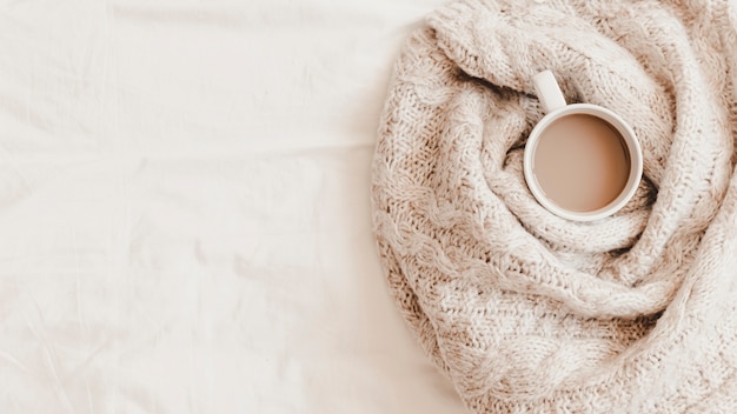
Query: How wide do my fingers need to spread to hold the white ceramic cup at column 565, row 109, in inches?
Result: 3 inches
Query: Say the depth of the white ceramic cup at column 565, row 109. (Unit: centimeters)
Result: 78 centimeters
